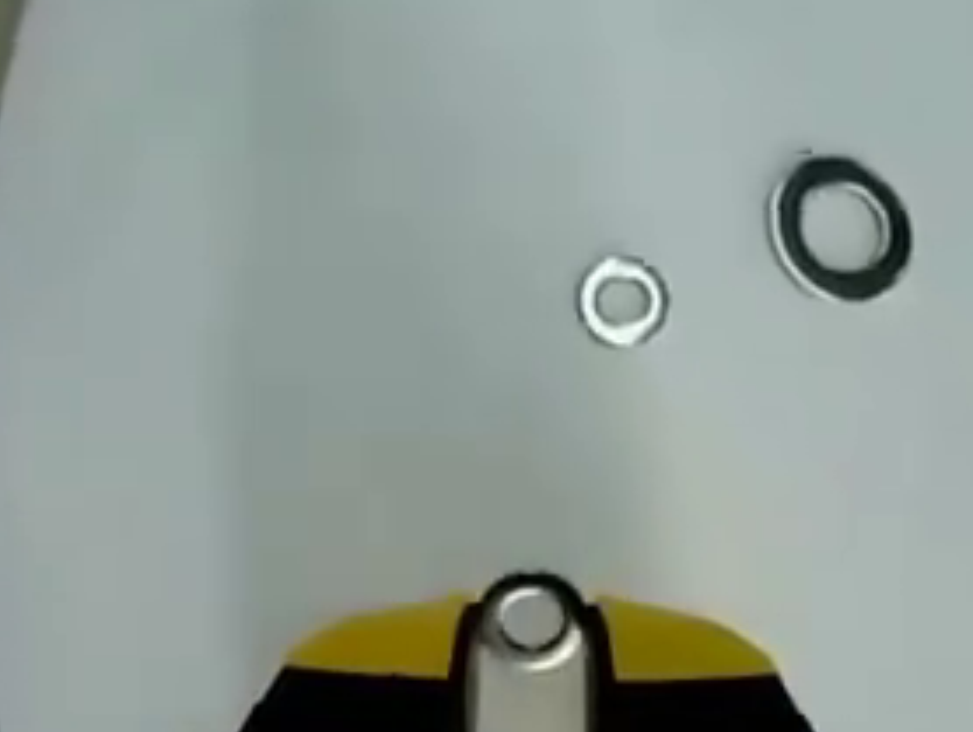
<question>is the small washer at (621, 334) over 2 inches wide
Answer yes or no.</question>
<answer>No</answer>
